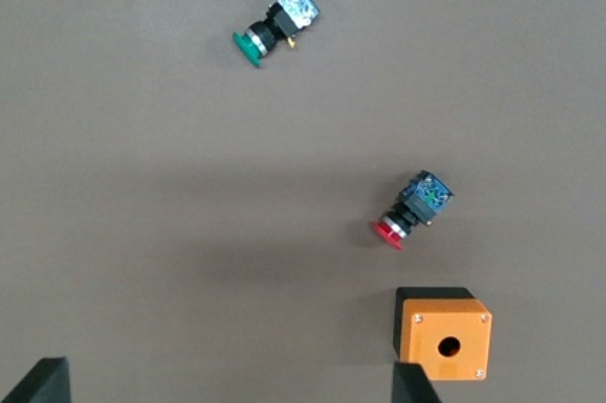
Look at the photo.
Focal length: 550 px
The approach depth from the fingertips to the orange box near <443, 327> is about 34.7 cm.
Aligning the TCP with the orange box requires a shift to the right.
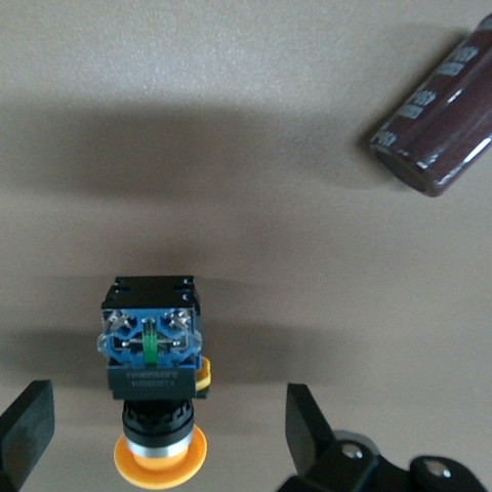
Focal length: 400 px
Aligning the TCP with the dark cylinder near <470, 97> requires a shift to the right.
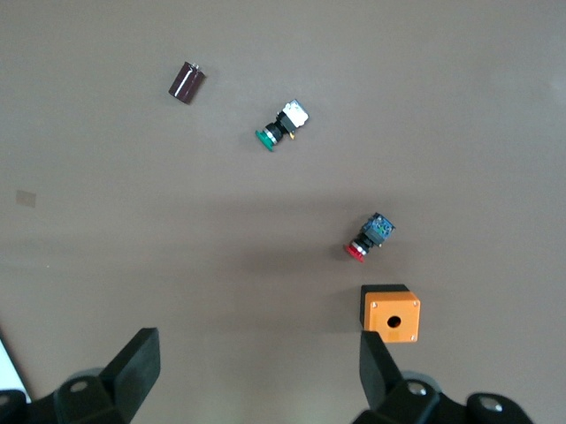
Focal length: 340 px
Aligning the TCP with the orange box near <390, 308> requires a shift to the right.
